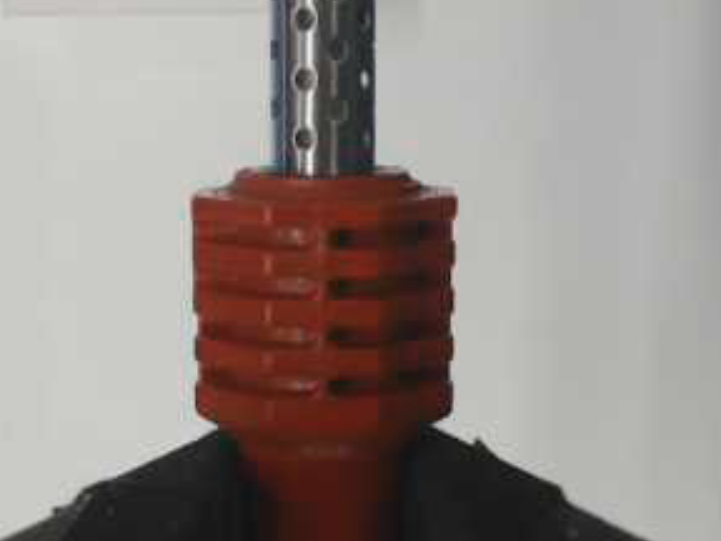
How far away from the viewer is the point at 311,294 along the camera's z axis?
14.4 cm

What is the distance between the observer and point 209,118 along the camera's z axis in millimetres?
280

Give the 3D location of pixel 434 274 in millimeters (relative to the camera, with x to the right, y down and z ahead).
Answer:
(7, 0, 151)

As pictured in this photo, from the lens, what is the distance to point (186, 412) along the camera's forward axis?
29.6 centimetres

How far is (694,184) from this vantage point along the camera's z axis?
302mm

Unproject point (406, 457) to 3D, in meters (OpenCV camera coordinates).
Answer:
(0.004, 0.017, 0.148)

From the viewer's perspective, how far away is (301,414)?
0.146m

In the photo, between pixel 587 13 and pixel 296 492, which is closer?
pixel 296 492

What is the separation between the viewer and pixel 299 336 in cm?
14.6

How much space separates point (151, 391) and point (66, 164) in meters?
0.045

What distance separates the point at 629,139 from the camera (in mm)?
297

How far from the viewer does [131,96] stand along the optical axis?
277 millimetres

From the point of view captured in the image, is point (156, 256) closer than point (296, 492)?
No

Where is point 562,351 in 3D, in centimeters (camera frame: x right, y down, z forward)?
(3.8, 1.5, 30.7)

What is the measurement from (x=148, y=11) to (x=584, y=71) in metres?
0.077

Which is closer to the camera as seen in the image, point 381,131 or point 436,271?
point 436,271

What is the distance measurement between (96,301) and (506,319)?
7.6 centimetres

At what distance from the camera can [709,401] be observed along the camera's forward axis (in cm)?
31.7

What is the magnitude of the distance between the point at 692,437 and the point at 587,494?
0.023m

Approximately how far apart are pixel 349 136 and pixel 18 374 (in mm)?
153

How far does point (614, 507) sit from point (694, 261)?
0.169ft
